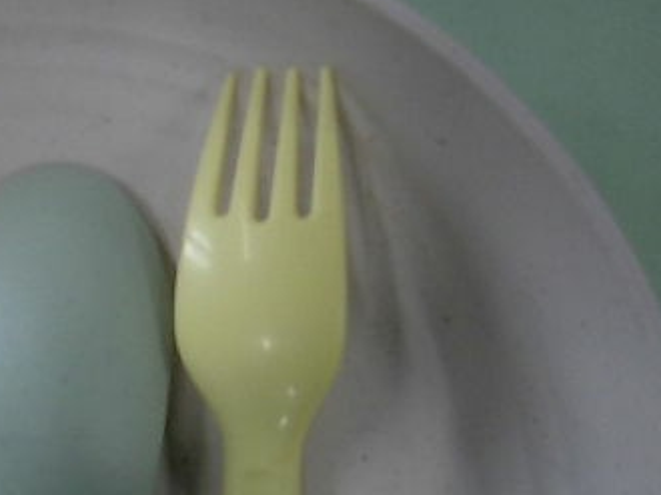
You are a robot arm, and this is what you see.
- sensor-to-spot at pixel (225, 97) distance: 5.6 inches.
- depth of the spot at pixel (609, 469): 6.1 inches.
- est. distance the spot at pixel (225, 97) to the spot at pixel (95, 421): 2.1 inches.
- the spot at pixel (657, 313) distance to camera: 6.3 inches.
